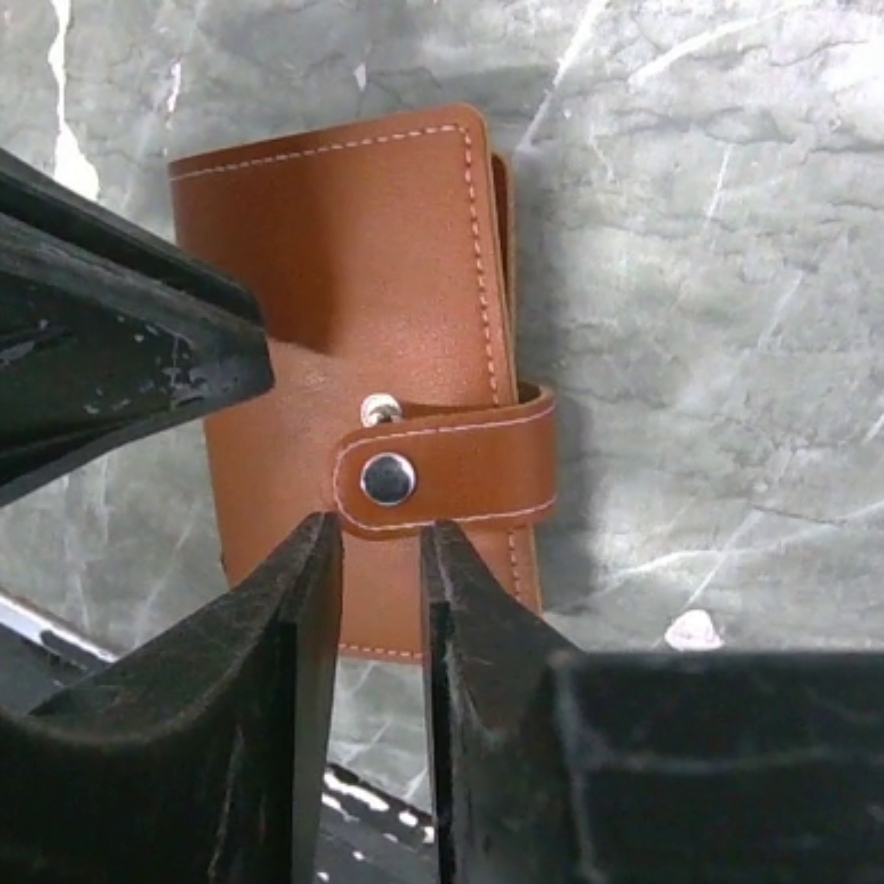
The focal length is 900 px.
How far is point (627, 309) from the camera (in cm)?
16.2
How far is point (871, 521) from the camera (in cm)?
15.0
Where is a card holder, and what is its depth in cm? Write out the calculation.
Position in the image: (339, 261)
Endpoints: (337, 126), (413, 662)
Size in pixels = √((413 - 337)² + (662 - 126)²) = 541 px
True size ≈ 10.3 cm
Distance from the camera = focal length × true size / size in pixels = 900 × 10.3 / 541 = 17.1 cm
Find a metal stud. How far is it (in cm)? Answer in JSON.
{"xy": [382, 410], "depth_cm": 16.5}
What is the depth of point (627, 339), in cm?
16.3
